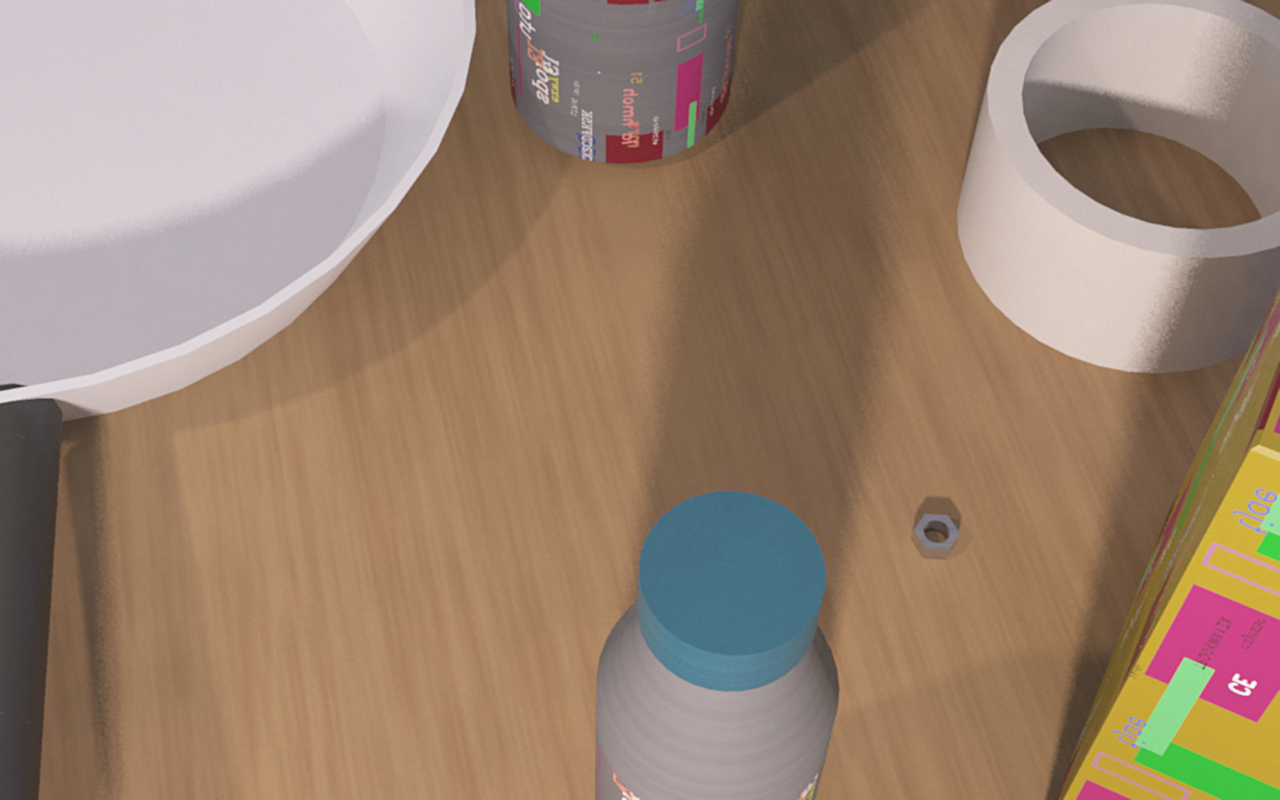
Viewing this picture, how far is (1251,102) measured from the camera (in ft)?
1.675

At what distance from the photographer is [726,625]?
0.300 meters

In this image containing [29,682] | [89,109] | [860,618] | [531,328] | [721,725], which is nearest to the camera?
[721,725]

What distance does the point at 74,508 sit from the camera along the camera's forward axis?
18.26 inches

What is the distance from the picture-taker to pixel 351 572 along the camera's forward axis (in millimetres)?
456

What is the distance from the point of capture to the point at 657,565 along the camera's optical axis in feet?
1.004

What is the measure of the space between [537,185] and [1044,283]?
14.0cm

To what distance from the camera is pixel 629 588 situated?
0.455m

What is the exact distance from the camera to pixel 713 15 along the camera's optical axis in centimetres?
48.9

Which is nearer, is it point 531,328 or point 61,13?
point 531,328

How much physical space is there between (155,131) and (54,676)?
163 millimetres

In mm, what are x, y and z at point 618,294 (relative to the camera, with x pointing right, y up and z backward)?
(-6, 28, -504)

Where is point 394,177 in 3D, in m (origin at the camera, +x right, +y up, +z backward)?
(-0.063, 0.057, -0.490)

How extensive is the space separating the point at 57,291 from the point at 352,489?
98mm

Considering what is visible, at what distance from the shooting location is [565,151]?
52.3 centimetres

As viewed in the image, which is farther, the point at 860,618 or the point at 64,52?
the point at 64,52

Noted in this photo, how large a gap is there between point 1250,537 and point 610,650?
10.9 centimetres
